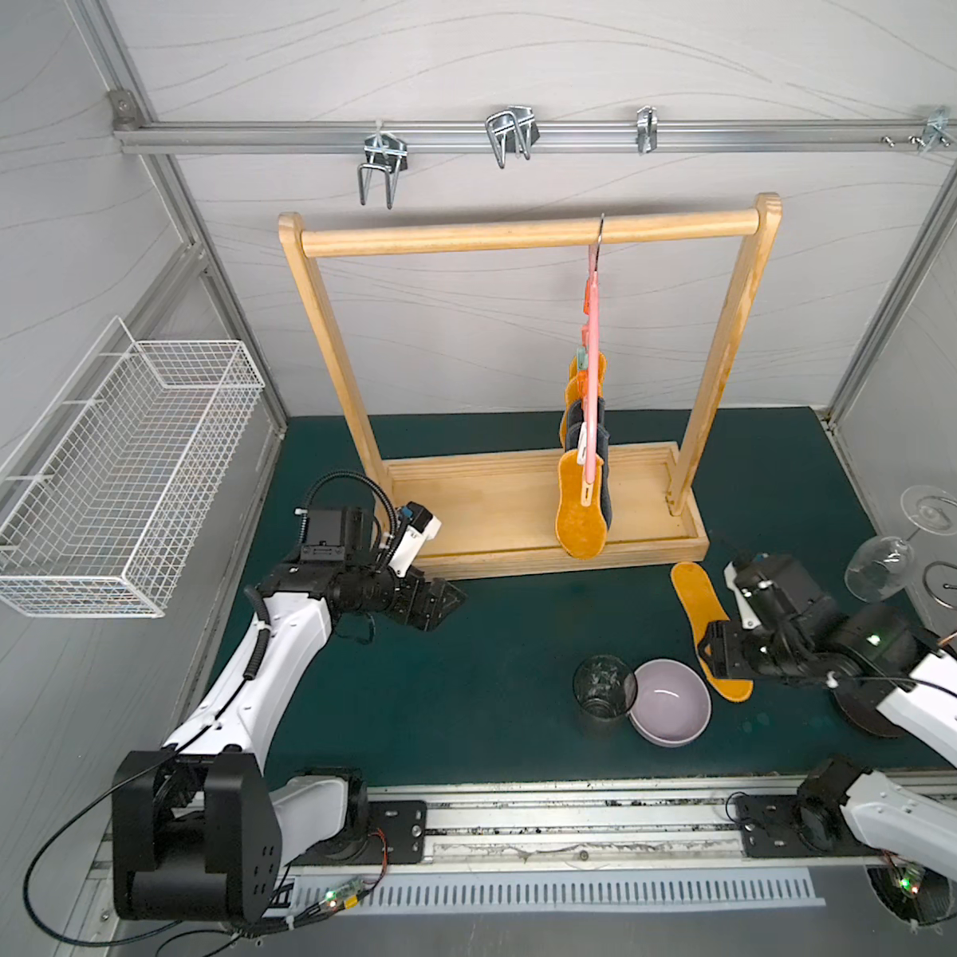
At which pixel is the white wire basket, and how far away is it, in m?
(156, 429), 0.776 m
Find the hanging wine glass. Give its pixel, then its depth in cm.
(932, 510), 68.0 cm
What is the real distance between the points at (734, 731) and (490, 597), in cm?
41.7
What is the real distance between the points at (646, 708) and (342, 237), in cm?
72.9
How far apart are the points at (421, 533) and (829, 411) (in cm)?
95.6
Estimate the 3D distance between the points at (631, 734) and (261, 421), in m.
0.954
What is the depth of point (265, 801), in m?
0.425
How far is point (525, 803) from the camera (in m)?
0.784
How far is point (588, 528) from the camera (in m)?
0.891
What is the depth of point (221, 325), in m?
1.046
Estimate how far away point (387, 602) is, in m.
0.727
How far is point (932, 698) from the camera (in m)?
0.476
